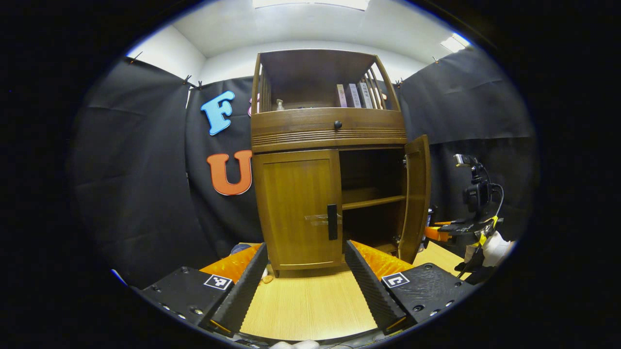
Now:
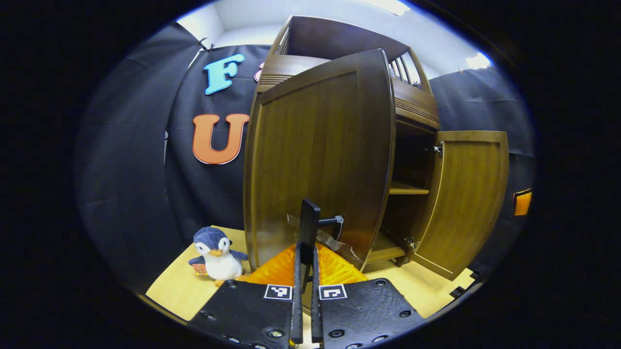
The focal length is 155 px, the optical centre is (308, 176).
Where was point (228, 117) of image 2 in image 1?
[235, 154]
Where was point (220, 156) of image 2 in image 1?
[237, 187]
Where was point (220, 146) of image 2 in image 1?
[235, 179]
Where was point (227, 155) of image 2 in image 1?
[243, 186]
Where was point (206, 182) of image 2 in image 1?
[229, 209]
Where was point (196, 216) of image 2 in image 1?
[225, 237]
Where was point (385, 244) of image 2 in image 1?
[381, 242]
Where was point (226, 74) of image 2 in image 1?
[223, 114]
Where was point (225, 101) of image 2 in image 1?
[229, 139]
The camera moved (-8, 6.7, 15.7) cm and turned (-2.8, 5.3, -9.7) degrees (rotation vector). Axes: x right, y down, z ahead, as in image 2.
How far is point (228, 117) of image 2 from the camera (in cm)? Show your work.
Match in image 1: (235, 154)
Lens distortion: too large to triangulate
Estimated depth ≈ 65.7 cm
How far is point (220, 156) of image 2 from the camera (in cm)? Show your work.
Match in image 1: (237, 187)
Lens distortion: too large to triangulate
Estimated depth ≈ 67.7 cm
